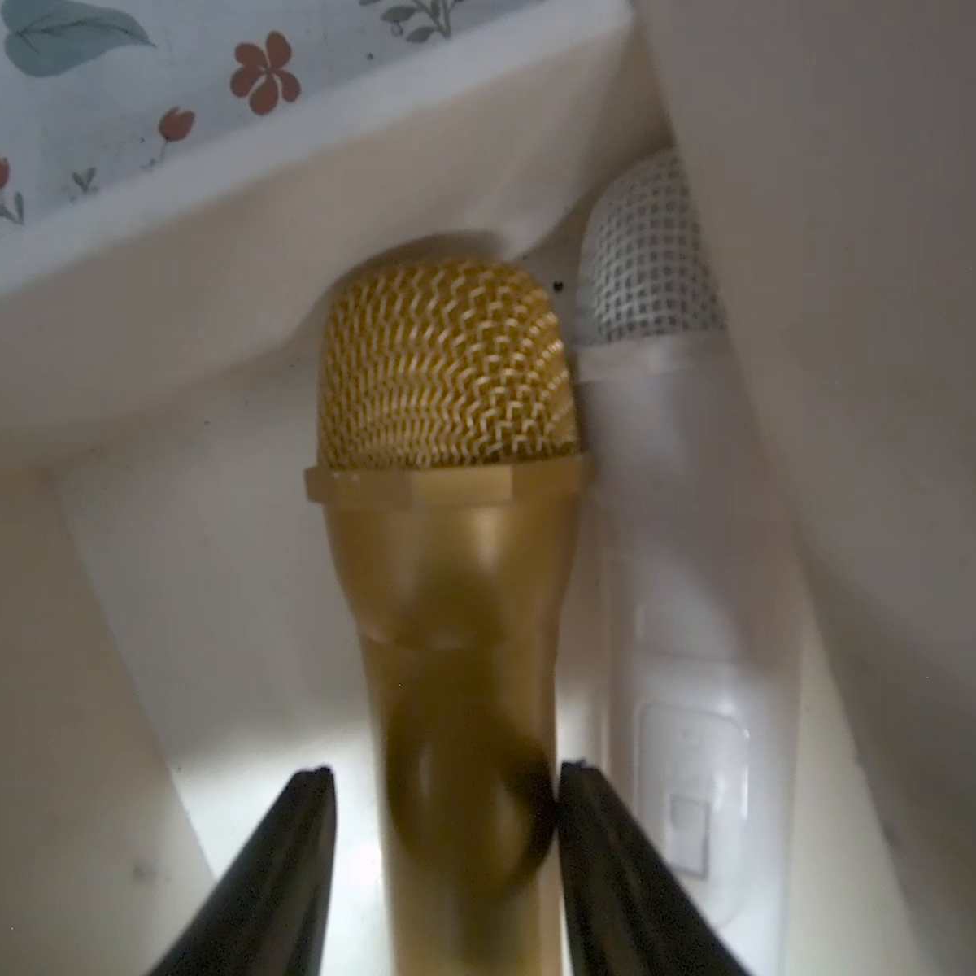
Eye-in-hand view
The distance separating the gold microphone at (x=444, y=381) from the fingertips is 6.7cm.
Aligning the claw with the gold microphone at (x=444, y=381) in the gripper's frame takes 0.1cm to the right and 6.5cm up.
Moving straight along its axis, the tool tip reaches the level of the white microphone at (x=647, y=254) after 2.5cm.
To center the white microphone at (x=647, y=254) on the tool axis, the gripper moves 3.1cm to the right and 8.0cm up.
